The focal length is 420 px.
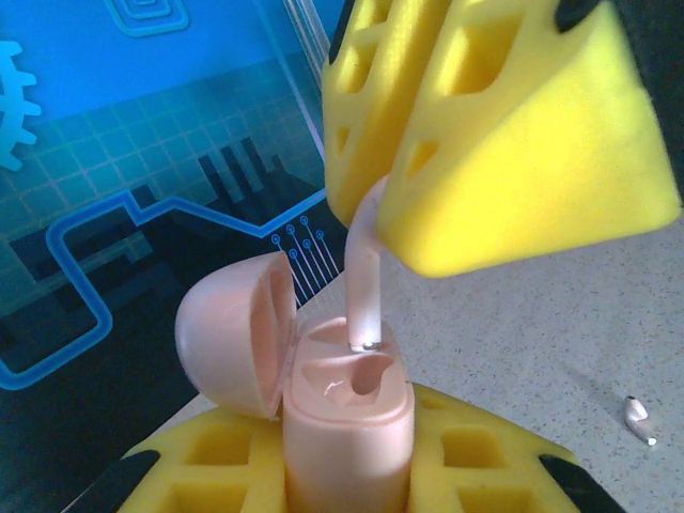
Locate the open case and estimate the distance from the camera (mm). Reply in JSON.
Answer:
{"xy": [347, 418], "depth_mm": 61}

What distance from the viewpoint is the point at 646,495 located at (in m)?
0.241

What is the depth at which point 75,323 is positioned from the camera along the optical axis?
50.2 cm

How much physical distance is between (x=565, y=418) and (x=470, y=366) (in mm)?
107

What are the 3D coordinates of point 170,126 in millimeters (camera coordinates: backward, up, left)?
(-606, 189, 251)

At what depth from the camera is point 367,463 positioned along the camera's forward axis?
6.1cm

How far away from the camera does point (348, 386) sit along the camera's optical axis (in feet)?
0.240

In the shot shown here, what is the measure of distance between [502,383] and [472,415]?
0.325m

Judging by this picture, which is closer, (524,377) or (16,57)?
(524,377)

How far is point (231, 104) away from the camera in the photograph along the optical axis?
67.9cm

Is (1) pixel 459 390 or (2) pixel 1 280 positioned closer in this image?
(1) pixel 459 390

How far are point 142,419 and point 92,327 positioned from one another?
0.138 m

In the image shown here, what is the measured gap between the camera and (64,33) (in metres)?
0.520

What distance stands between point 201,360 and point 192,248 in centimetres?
58.2

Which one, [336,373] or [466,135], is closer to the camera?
[466,135]

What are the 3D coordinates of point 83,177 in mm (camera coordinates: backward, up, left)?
(-522, 99, 327)

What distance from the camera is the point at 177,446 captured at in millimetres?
70

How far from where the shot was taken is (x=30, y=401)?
1.527ft
